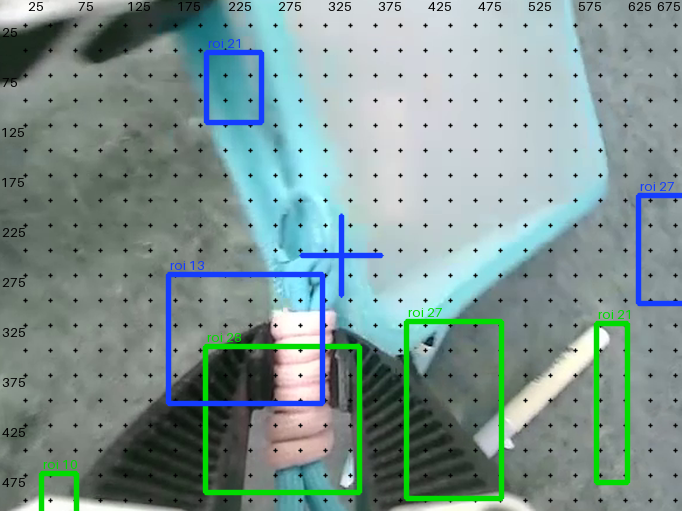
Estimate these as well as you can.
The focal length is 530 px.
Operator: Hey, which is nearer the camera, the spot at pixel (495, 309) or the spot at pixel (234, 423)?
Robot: spot at pixel (234, 423)
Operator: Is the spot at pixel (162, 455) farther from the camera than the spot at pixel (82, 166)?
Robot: no
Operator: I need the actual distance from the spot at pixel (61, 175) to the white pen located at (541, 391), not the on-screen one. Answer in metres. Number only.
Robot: 0.239
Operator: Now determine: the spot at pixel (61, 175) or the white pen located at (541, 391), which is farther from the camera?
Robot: white pen located at (541, 391)
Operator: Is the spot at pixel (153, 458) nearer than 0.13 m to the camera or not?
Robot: yes
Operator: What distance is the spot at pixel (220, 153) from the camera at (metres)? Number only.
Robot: 0.237
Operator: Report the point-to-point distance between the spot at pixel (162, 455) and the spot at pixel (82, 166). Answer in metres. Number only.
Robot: 0.174
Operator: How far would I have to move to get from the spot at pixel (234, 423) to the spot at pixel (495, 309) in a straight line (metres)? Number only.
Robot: 0.191
